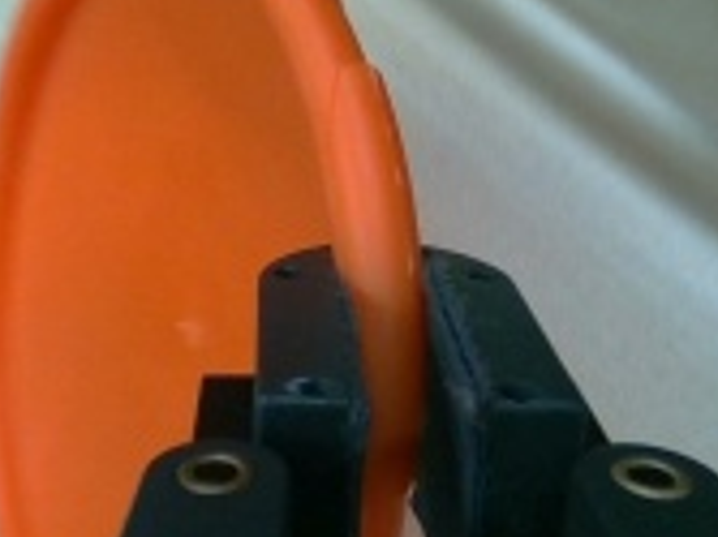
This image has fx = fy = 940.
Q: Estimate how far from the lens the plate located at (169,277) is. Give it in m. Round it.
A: 0.20 meters
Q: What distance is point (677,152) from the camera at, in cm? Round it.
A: 19 centimeters
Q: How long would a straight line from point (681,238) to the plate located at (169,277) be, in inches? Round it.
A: 4 inches
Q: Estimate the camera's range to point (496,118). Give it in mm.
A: 203 millimeters
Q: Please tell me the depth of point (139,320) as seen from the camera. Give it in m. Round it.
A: 0.20 meters
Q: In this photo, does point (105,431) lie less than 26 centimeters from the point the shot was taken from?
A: yes
